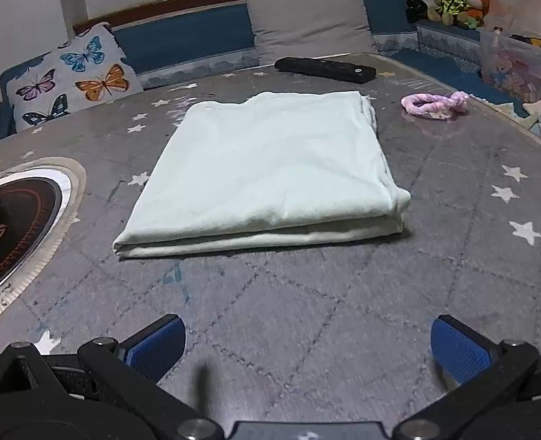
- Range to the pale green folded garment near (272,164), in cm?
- about 26.1cm
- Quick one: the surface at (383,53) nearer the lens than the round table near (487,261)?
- no
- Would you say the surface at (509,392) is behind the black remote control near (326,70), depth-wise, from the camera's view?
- no
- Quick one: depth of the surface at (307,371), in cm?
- about 16.3cm
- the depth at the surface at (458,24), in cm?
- about 157.2cm
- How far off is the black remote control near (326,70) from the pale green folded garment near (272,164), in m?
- about 0.317m
